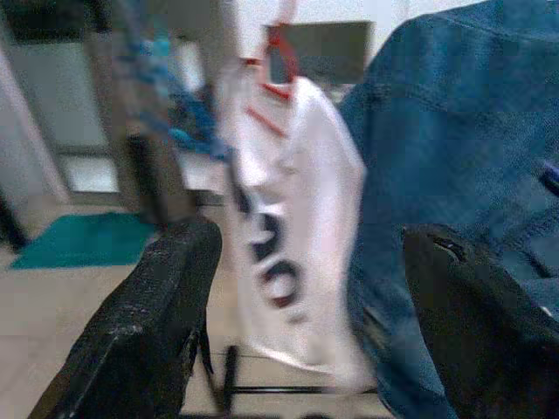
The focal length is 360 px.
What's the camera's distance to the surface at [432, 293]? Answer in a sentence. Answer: The surface at [432, 293] has a depth from the camera of 8.4 cm.
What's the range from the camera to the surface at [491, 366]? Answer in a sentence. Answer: Seen from the camera, the surface at [491, 366] lies at a depth of 6.6 cm.
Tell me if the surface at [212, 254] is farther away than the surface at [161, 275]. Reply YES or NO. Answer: YES
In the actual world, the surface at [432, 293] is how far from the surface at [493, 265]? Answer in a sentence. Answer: The segment joining the surface at [432, 293] and the surface at [493, 265] has a length of 1.6 cm.
